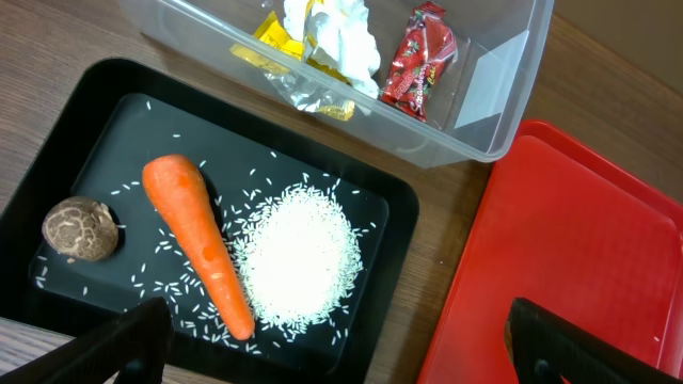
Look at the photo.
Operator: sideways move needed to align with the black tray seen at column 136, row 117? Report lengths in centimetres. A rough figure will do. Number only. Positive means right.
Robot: -17
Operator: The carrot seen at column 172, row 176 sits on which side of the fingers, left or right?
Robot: left
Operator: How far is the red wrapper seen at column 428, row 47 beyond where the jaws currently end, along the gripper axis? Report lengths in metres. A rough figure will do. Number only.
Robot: 0.28
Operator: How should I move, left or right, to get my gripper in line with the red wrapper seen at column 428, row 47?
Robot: right
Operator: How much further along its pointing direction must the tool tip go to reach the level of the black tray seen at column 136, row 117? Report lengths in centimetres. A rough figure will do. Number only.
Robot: 20
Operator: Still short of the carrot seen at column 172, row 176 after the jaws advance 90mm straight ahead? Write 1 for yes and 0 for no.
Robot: 1
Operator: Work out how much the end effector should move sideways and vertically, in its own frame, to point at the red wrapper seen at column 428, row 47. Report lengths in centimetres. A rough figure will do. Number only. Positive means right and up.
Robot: (8, 5)
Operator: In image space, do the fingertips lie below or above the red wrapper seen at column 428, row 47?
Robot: below
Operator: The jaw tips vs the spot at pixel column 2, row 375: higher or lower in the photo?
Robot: higher
